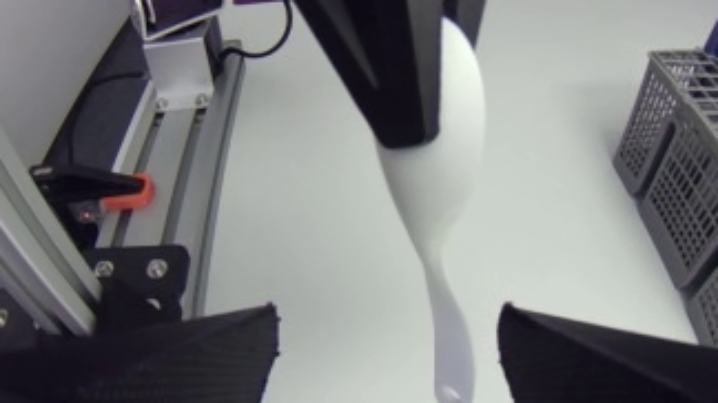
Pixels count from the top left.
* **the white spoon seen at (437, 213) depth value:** 9.1 centimeters
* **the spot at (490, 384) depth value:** 29.3 centimeters
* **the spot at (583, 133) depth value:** 45.1 centimeters
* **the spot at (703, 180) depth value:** 29.0 centimeters
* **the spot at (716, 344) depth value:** 27.6 centimeters
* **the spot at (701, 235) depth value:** 29.6 centimeters
